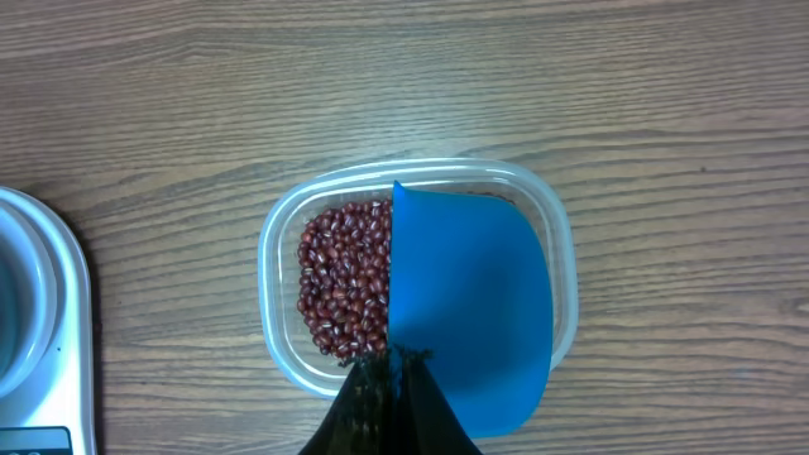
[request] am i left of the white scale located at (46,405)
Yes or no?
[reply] no
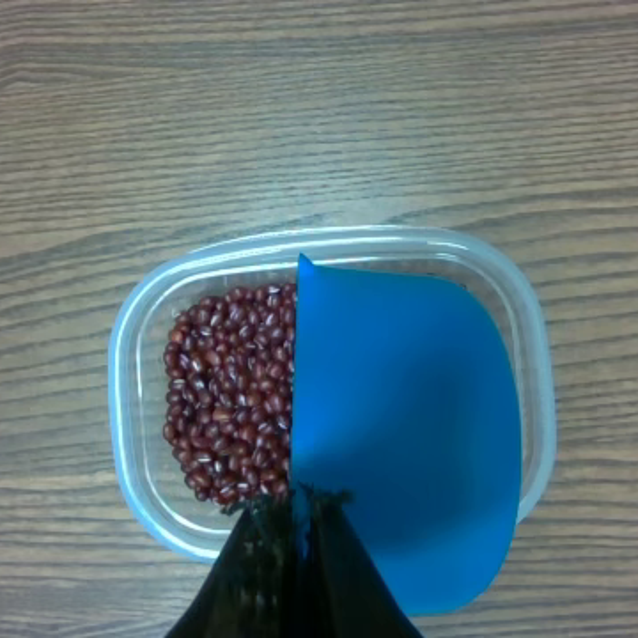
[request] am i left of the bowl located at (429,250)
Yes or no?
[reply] yes
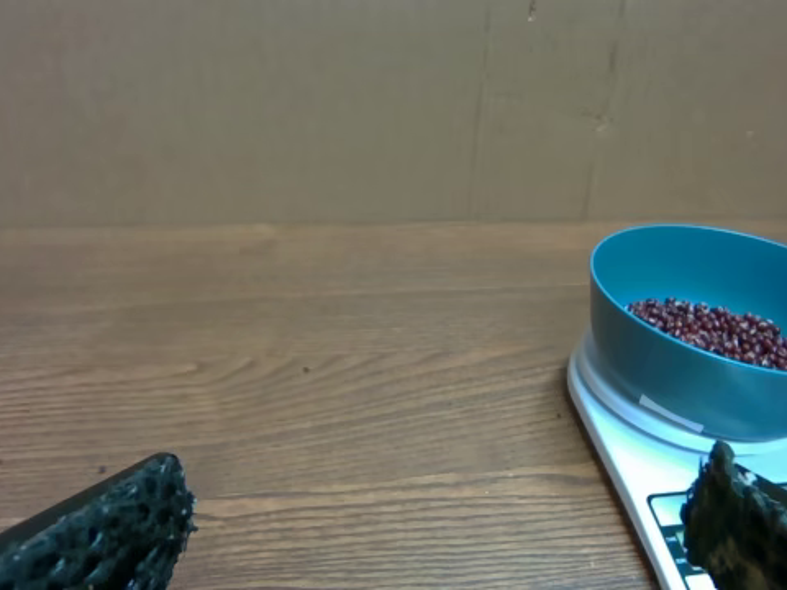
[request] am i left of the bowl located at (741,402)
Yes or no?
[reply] yes
